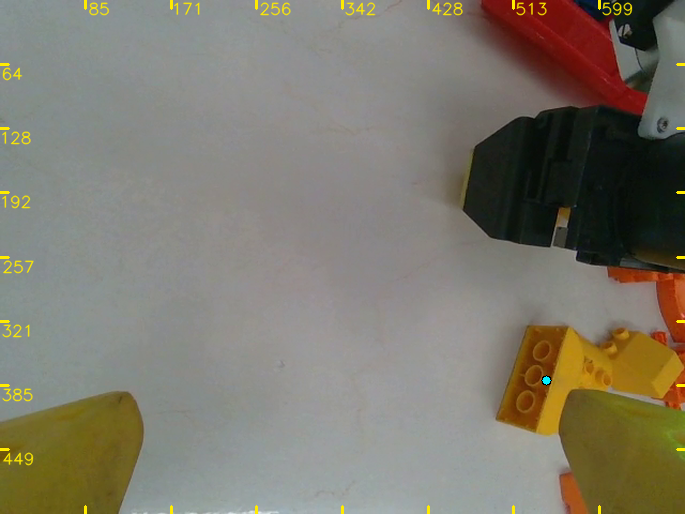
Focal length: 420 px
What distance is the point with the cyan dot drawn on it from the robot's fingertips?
18.8 centimeters

